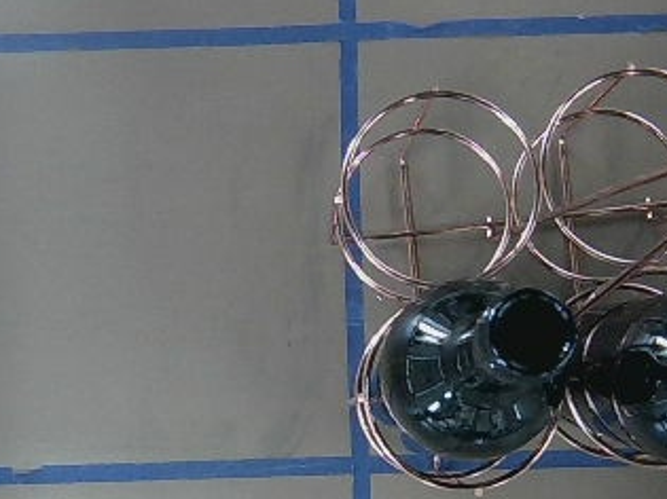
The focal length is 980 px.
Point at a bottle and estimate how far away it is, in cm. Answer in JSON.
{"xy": [477, 358], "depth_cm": 29.4}
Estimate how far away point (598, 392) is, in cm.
40.4
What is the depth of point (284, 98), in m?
0.54
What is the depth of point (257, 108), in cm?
54.0
